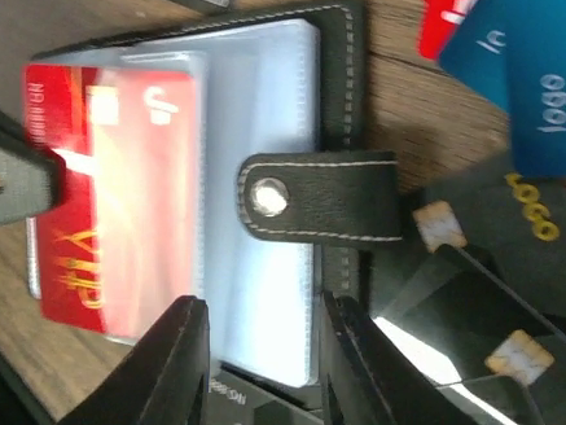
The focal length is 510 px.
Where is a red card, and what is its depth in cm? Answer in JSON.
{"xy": [122, 209], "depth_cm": 14.7}
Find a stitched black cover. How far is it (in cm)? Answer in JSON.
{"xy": [346, 79], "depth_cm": 12.9}
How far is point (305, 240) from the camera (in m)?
0.12
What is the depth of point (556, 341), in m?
0.10
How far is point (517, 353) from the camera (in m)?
0.11
